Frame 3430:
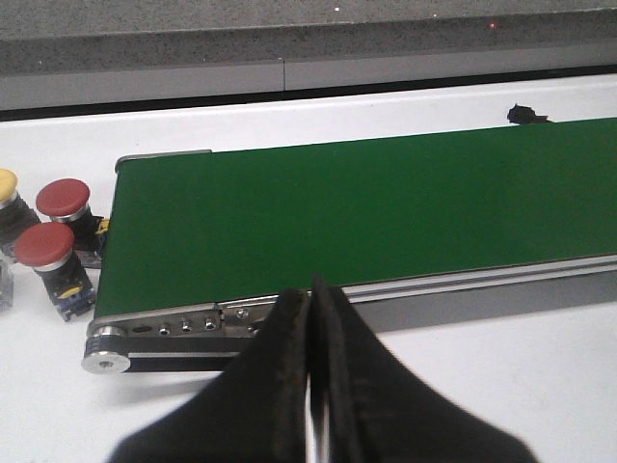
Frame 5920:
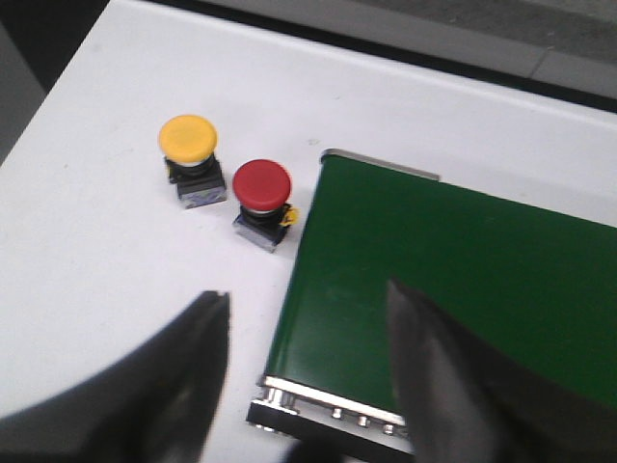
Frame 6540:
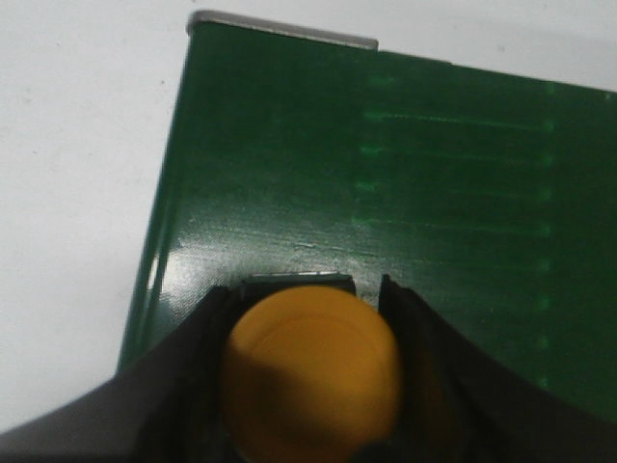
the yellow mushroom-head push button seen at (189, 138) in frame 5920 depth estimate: 12.4 inches
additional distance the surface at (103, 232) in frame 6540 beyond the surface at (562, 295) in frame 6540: 2.2 inches
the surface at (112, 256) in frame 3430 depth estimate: 13.1 inches
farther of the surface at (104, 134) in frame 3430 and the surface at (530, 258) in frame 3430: the surface at (104, 134) in frame 3430
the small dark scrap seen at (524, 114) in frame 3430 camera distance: 21.6 inches
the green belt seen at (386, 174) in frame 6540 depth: 7.5 inches
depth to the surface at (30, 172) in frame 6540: 9.7 inches
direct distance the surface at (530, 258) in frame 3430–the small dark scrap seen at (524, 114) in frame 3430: 10.8 inches
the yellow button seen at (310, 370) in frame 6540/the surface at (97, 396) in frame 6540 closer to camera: the surface at (97, 396) in frame 6540
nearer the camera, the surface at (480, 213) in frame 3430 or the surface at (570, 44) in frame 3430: the surface at (480, 213) in frame 3430
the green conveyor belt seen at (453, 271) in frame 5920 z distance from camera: 11.5 inches
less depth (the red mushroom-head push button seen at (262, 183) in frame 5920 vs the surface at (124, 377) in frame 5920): the surface at (124, 377) in frame 5920
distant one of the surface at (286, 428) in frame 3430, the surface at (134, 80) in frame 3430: the surface at (134, 80) in frame 3430
